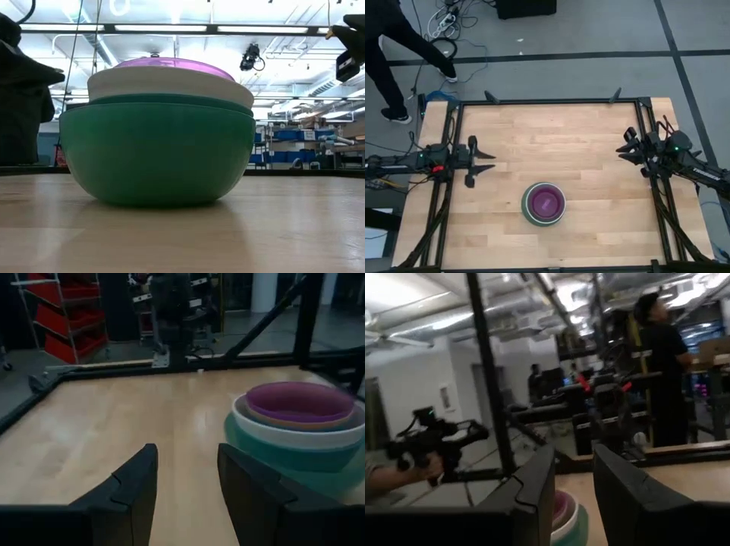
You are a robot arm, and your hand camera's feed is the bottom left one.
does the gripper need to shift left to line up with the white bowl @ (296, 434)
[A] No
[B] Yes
A
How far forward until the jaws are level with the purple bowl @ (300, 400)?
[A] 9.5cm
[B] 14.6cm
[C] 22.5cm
C
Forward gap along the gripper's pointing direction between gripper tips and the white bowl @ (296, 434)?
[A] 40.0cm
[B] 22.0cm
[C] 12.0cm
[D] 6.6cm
C
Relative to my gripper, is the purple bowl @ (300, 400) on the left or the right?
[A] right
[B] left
A
